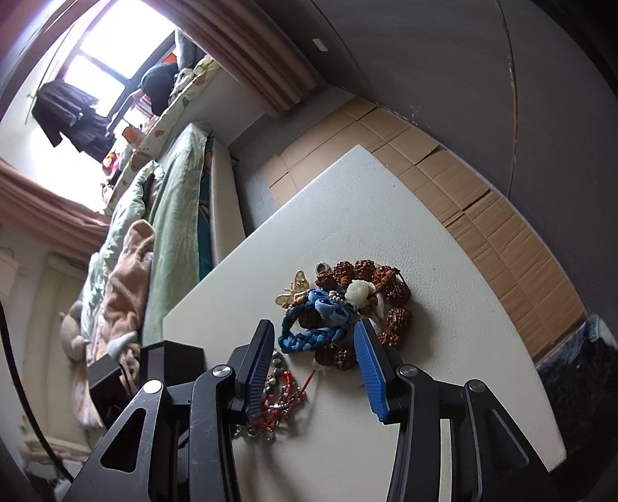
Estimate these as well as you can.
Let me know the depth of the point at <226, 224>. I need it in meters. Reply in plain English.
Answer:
The point at <226, 224> appears at a camera distance of 0.831 m.
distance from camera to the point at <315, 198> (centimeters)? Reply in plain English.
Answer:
The point at <315, 198> is at a depth of 25.6 cm.
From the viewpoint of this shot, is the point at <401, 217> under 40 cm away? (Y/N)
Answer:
Y
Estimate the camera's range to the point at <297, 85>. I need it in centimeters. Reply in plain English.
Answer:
The point at <297, 85> appears at a camera distance of 120.0 cm.
